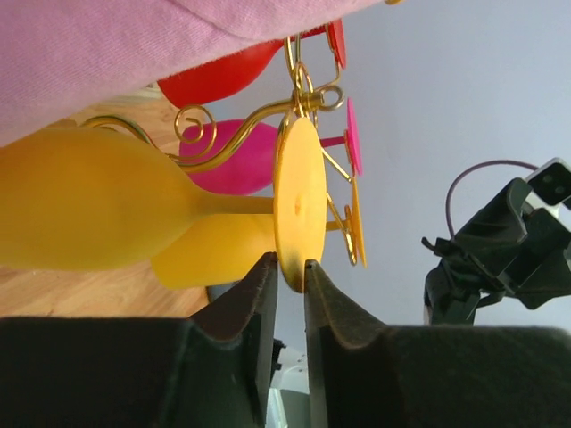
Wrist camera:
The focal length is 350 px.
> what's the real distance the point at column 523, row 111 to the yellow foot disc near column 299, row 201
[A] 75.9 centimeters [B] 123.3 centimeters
A
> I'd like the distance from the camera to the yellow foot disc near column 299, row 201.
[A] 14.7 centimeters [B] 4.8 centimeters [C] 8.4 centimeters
A
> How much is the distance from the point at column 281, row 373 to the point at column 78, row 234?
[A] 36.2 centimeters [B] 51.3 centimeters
B
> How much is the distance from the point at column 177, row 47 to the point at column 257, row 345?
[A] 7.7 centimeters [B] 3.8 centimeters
A
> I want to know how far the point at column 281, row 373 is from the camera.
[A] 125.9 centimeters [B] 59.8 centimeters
B
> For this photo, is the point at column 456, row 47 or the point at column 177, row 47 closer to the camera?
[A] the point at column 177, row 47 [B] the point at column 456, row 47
A
